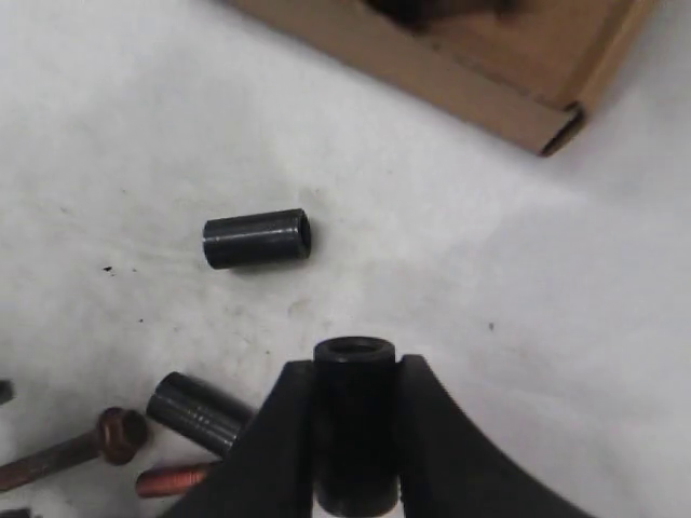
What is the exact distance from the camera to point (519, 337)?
0.551ft

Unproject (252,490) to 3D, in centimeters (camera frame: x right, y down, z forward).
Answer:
(-1.3, 3.4, 7.2)

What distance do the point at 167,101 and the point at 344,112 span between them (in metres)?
0.062

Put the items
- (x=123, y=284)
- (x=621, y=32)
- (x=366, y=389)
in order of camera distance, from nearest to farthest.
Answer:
(x=366, y=389) → (x=621, y=32) → (x=123, y=284)

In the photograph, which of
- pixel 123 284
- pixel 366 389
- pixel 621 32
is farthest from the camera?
pixel 123 284

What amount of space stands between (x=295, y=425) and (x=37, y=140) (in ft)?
0.520

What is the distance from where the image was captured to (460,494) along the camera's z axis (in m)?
0.069

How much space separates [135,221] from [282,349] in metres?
0.068

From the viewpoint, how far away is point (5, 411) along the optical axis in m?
0.195

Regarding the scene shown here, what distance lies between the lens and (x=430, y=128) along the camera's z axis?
0.557ft

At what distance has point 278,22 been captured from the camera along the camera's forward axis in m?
0.172

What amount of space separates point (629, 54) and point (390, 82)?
72 mm

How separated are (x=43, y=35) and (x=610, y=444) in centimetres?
23.3

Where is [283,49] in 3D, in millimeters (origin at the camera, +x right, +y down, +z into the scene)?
(-22, -62, 175)

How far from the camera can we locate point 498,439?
0.557 ft

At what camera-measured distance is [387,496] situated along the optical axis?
0.328ft

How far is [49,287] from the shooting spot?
0.191 meters

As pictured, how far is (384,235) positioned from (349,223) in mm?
12

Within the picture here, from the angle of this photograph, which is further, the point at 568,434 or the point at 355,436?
the point at 568,434

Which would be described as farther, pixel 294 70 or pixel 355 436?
pixel 294 70

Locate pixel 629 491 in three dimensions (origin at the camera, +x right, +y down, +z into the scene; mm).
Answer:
(87, 79, 165)

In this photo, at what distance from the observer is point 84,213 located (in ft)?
0.618

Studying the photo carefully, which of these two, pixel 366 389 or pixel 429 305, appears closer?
pixel 366 389
